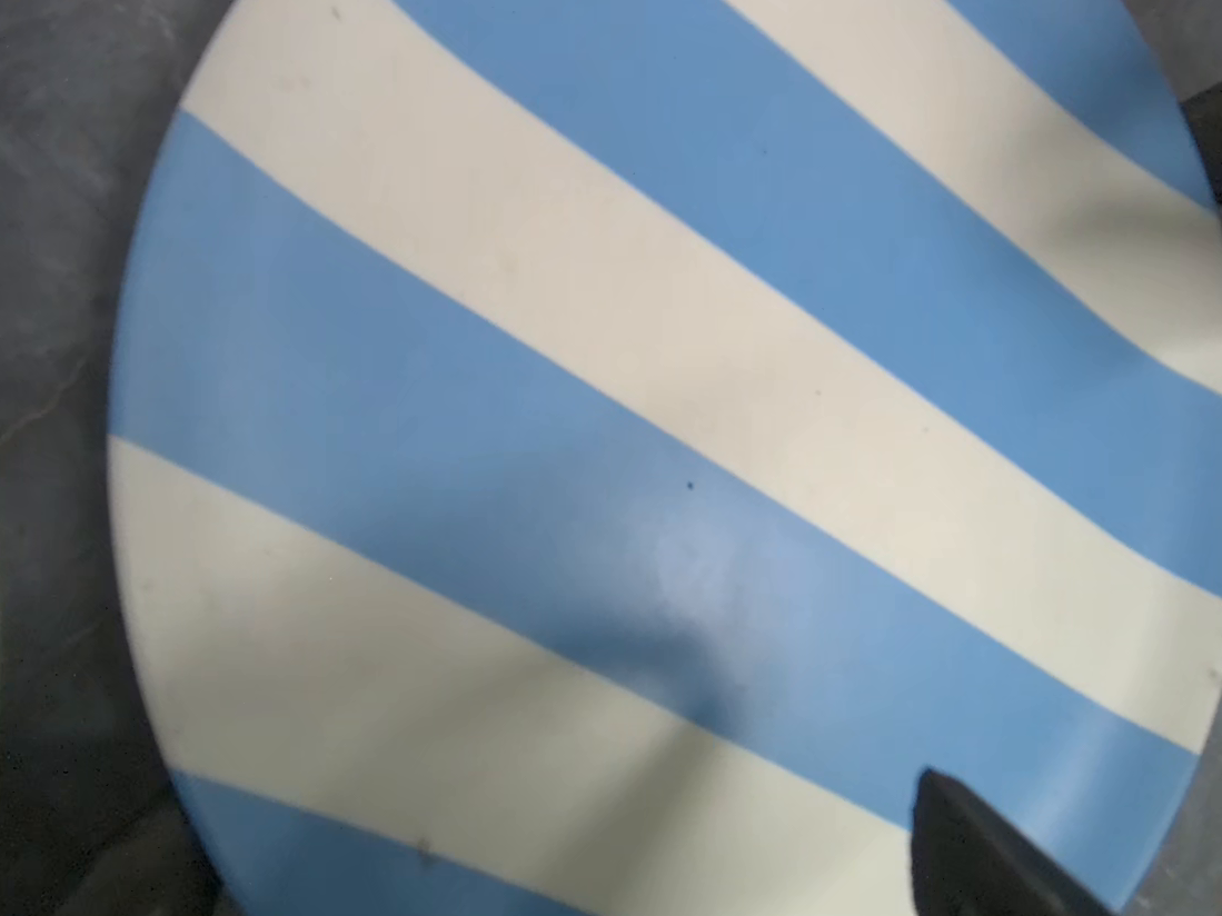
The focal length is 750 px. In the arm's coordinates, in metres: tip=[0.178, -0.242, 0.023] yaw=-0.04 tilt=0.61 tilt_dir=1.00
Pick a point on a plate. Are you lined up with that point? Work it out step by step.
Plate: at (682, 461)
Going straight down, the gripper lands at: (537, 776)
Error right in the picture ≈ 0.023 m
Error up in the picture ≈ 0.040 m
Picture right, in the arm's axes = (cos(yaw), sin(yaw)) = (cos(-0.04), sin(-0.04)) = (0.999, -0.040)
Picture up, in the arm's axes = (-sin(yaw), cos(yaw)) = (0.040, 0.999)
Move = error right × picture right + error up × picture up = 0.023 × (0.999, -0.040) + 0.040 × (0.040, 0.999) = (0.025, 0.039) m
Target = tip + move = (0.178, -0.242) + (0.025, 0.039) = (0.203, -0.203) m
Length of the move = √(0.025² + 0.039²) = 0.046 m
Lined up (within 0.02 m)? 0.046 ≥ 0.02, so no
